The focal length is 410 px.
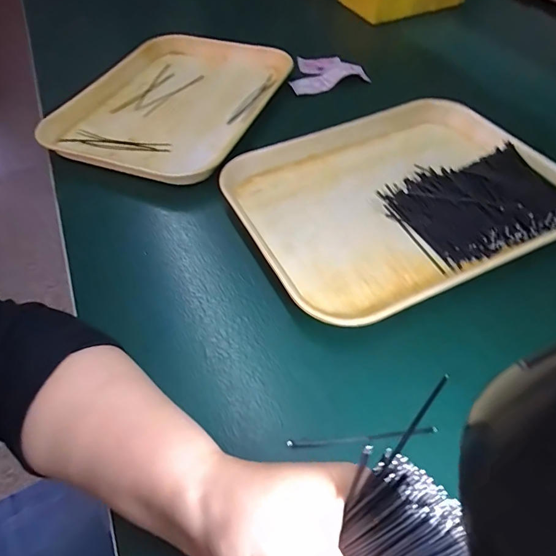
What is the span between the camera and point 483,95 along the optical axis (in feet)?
1.960

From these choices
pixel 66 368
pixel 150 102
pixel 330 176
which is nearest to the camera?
pixel 66 368

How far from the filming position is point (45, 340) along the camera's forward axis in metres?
0.259

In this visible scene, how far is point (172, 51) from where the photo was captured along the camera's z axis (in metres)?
0.596

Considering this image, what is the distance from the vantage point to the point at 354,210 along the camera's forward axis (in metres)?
0.403

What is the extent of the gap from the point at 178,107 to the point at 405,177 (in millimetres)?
312

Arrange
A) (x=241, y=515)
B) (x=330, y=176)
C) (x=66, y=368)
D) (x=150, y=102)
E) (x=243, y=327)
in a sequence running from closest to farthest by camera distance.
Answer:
(x=241, y=515) < (x=66, y=368) < (x=243, y=327) < (x=330, y=176) < (x=150, y=102)

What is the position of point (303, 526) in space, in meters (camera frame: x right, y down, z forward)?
(0.010, 0.094, 0.154)

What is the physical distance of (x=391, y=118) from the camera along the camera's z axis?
470 millimetres

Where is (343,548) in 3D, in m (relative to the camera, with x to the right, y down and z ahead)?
(0.024, 0.099, 0.150)

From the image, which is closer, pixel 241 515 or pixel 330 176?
pixel 241 515

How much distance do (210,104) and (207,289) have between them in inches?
11.72

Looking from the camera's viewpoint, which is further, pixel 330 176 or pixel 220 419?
pixel 330 176

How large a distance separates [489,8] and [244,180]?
0.568 m

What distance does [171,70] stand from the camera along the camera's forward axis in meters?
0.576

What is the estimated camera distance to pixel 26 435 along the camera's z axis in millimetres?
209

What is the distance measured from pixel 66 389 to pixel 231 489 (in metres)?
0.113

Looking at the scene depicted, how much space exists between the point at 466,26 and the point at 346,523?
742 mm

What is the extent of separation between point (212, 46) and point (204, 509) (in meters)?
0.621

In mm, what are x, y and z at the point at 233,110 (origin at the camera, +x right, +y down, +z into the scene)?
(-57, -208, 510)

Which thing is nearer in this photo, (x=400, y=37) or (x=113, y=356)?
(x=113, y=356)

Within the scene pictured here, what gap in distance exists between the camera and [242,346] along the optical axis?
311mm

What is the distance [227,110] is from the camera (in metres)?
0.510
